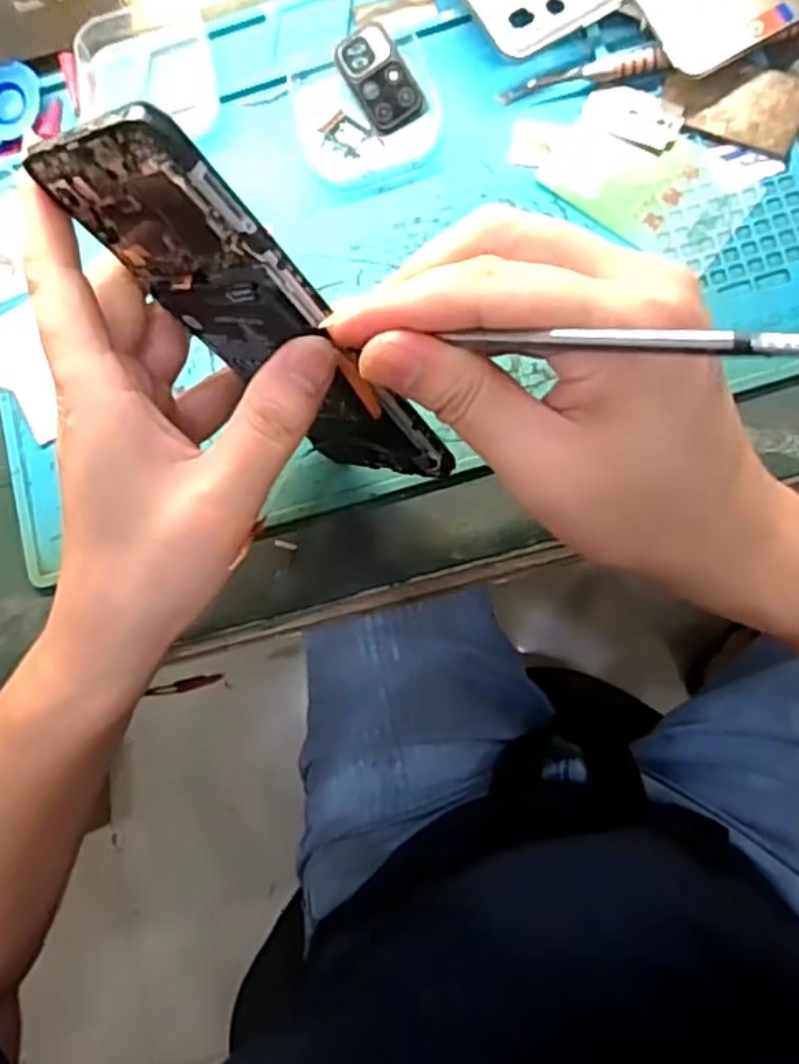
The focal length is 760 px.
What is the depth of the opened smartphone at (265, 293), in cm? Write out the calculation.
Edge pixels: (81, 125), (438, 480)
Actual size across the view ≈ 16.9 cm
Size in pixels = √((438 − 81)² + (480 − 125)²) = 503 px
Depth = focal length × actual size / size in pixels = 760 × 16.9 / 503 = 25.5 cm
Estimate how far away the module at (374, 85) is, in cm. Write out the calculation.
Edge pixels: (353, 32), (407, 125)
Actual size across the view ≈ 5.0 cm
Size in pixels = √((407 − 353)² + (125 − 32)²) = 108 px
Depth = focal length × actual size / size in pixels = 760 × 5.0 / 108 = 35.2 cm
